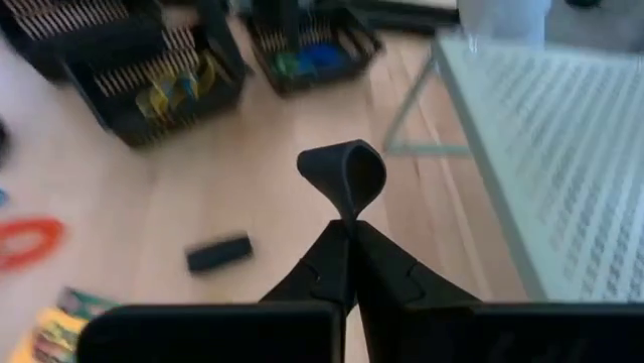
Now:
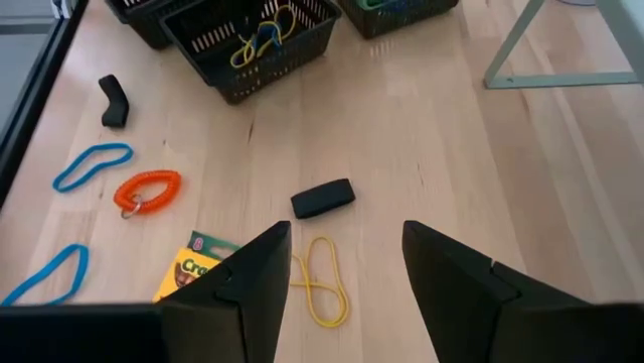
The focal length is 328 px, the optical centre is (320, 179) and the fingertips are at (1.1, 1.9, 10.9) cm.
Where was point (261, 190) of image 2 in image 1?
[155, 240]
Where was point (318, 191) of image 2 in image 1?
[216, 249]
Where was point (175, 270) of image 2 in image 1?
[34, 336]
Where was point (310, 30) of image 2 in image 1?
[223, 88]
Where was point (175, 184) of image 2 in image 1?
[54, 234]
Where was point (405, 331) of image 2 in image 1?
out of view
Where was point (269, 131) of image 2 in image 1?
[172, 179]
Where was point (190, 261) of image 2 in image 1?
[55, 324]
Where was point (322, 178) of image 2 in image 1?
[222, 232]
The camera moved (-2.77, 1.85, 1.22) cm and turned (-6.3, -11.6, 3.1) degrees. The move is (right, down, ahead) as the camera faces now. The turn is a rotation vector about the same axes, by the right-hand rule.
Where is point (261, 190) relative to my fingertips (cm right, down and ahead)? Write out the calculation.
Same point in image 1: (155, 240)
Lens distortion: small
Corrected for the turn = (155, 240) rotated by (6.3, 11.6, -3.1) degrees = (235, 206)
Shift in x = 235 − 261 = -26 px
Pixels from centre = 235 − 320 = -85 px
Depth = (focal length × move right − pixels from centre × move ahead) ÷ shift = (328 × (-2.77) − (-85) × 1.22) ÷ (-26) = (-908.56 − (-103.7)) ÷ (-26) = -804.86 ÷ (-26) = 31.0 cm
Right of the camera = (x − centre x) × depth ÷ focal length = (261 − 320) × 31.0 ÷ 328 = -5.6 cm
Down from the camera = (y − centre y) × depth ÷ focal length = (190 − 179) × 31.0 ÷ 328 = 1.0 cm
Offset = (right, down, depth) − fingertips = (-5.6, 1.0, 31.0) − (1.1, 1.9, 10.9) = (-6.7, -0.9, 20.1) cm
Between the fingers? no
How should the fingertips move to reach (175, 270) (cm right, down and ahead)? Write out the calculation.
Same point in image 1: (34, 336)
Lens distortion: small
Corrected for the turn = (34, 336) rotated by (6.3, 11.6, -3.1) degrees = (149, 288)
Shift in x = 149 − 175 = -26 px
Pixels from centre = 149 − 320 = -171 px
Depth = (focal length × move right − pixels from centre × move ahead) ÷ shift = (328 × (-2.77) − (-171) × 1.22) ÷ (-26) = (-908.56 − (-208.62)) ÷ (-26) = -699.94 ÷ (-26) = 26.9 cm
Right of the camera = (x − centre x) × depth ÷ focal length = (175 − 320) × 26.9 ÷ 328 = -11.9 cm
Down from the camera = (y − centre y) × depth ÷ focal length = (270 − 179) × 26.9 ÷ 328 = 7.5 cm
Offset = (right, down, depth) − fingertips = (-11.9, 7.5, 26.9) − (1.1, 1.9, 10.9) = (-13.0, 5.6, 16.0) cm
Between the fingers? no
